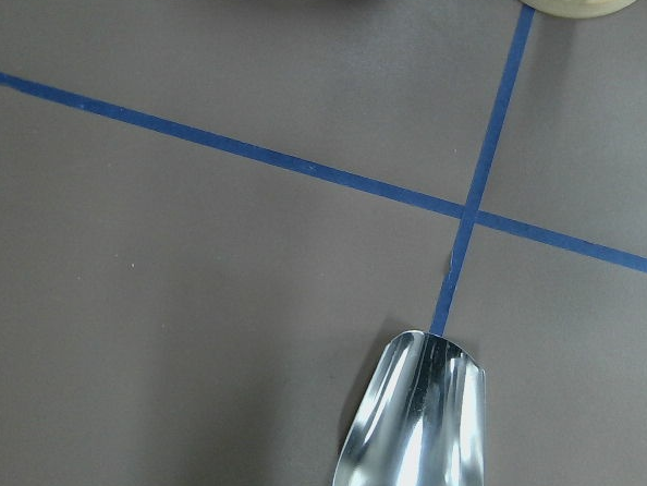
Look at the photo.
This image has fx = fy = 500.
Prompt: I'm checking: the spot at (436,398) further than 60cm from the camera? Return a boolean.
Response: false

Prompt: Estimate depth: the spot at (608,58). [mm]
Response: Approximately 363mm.

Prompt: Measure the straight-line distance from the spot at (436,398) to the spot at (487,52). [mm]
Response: It's about 246mm.

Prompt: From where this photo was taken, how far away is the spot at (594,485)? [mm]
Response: Approximately 352mm.

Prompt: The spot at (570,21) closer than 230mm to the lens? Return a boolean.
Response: false

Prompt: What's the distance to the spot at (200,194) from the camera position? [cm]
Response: 36cm, roughly.

